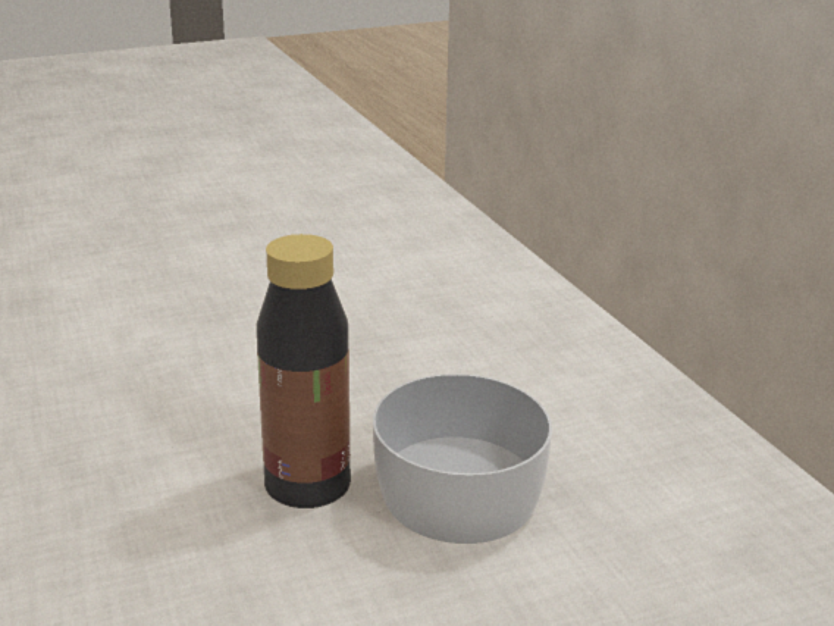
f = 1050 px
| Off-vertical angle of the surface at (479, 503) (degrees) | 3° |
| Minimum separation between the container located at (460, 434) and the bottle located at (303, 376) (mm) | 12 mm |
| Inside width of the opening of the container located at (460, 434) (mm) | 81 mm |
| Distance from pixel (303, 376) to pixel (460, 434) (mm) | 111 mm |
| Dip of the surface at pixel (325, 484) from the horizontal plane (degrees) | 89° |
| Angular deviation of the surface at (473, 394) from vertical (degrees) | 2° |
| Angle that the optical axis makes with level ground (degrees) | 28° |
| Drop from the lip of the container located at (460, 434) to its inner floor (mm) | 35 mm |
